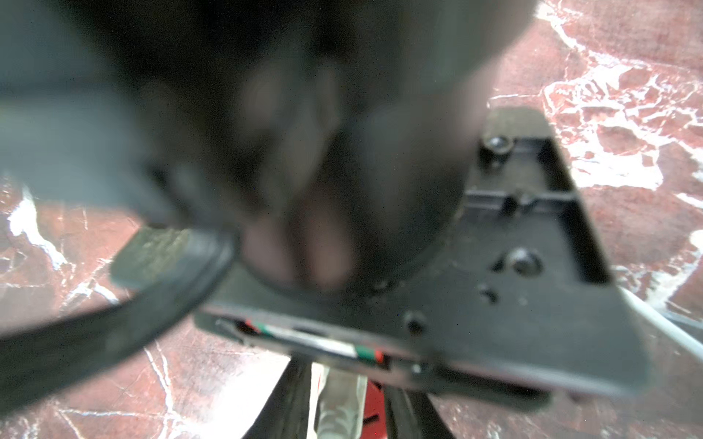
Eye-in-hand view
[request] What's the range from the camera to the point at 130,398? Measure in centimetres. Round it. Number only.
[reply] 15
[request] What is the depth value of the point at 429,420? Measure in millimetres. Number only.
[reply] 60
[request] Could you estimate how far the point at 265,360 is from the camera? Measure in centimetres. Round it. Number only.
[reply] 15
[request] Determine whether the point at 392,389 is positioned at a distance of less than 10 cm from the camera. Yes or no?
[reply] Yes.
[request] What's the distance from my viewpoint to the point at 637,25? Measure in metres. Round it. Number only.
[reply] 0.17
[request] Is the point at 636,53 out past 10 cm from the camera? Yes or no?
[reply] Yes.
